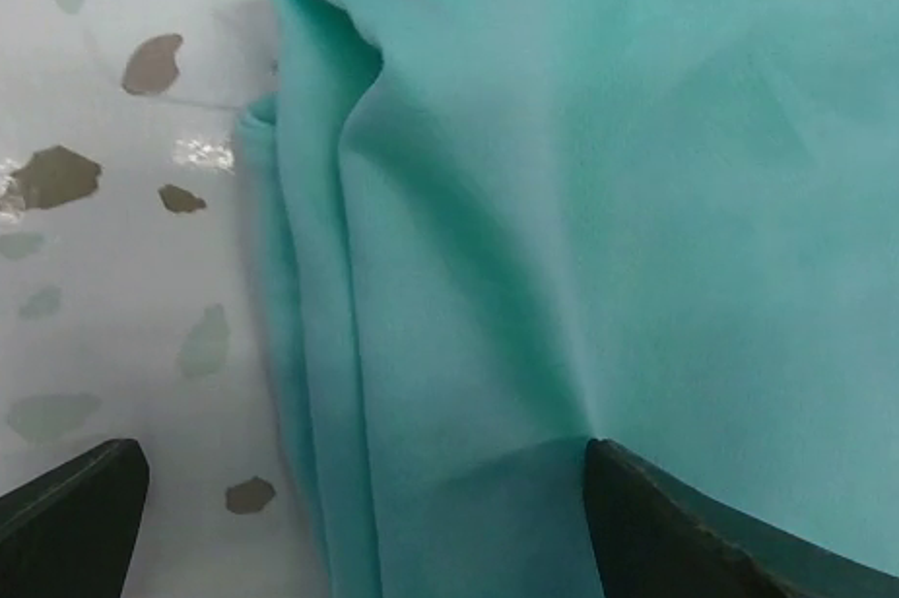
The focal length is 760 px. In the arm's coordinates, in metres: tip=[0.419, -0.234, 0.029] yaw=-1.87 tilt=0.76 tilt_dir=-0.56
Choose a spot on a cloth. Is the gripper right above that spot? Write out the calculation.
Cloth: at (647, 177)
Spot straight below the gripper: (361, 455)
Gap right in the image ~ 0.059 m
Gap up in the image ~ 0.055 m
Image right, in the arm's axes = (cos(yaw), sin(yaw)) = (cos(-1.87), sin(-1.87)) = (-0.295, -0.956)
Image up, in the arm's axes = (-sin(yaw), cos(yaw)) = (0.956, -0.295)
Move = gap right * image right + gap up * image up = 0.059 * (-0.295, -0.956) + 0.055 * (0.956, -0.295) = (0.035, -0.073) m
Target = tip + move = (0.419, -0.234) + (0.035, -0.073) = (0.454, -0.307) m
Length of the move = sqrt(0.035**2 + (-0.073)**2) = 0.081 m
Lined up (within 0.02 m)? 0.081 >= 0.02, so no
